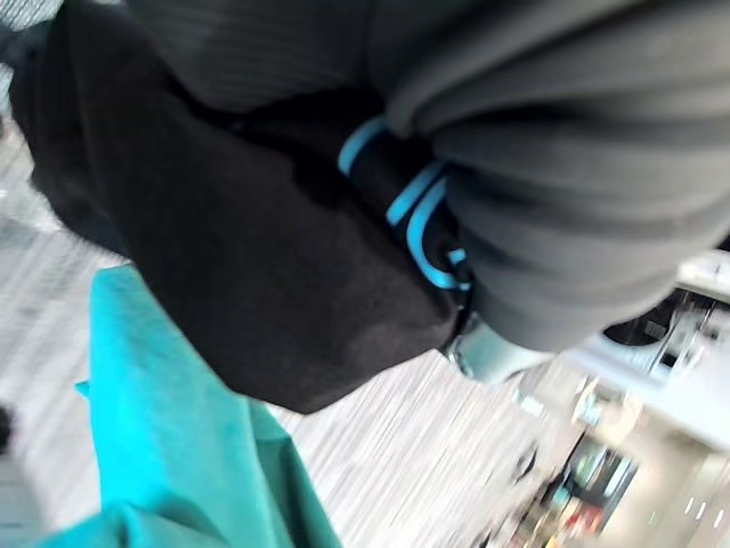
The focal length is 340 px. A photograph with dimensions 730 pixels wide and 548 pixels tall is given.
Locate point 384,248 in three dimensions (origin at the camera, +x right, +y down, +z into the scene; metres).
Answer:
(0.002, -0.009, 0.079)

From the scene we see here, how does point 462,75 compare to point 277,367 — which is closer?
point 462,75

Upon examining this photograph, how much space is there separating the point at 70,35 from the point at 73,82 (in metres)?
0.013

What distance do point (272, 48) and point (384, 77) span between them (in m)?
0.023

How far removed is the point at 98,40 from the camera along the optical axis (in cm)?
9.1

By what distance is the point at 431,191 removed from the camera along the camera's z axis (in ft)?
0.258

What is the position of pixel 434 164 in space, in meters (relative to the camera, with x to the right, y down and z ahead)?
(0.013, -0.026, 0.076)

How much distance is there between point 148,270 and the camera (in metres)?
0.089

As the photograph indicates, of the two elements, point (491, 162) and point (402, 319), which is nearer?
point (491, 162)

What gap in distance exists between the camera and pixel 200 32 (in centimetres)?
6.3

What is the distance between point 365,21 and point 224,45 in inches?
1.12

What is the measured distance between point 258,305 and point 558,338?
2.71 inches

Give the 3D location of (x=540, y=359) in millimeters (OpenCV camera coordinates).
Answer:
(42, 19, 88)

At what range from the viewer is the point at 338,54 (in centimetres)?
6.3

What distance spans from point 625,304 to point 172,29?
10.2cm

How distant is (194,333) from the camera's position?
0.269ft

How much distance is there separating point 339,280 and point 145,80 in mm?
67

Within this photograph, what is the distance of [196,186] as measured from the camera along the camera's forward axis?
7.8cm

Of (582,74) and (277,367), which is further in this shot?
(277,367)

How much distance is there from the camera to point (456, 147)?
0.202ft

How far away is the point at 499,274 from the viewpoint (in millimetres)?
69
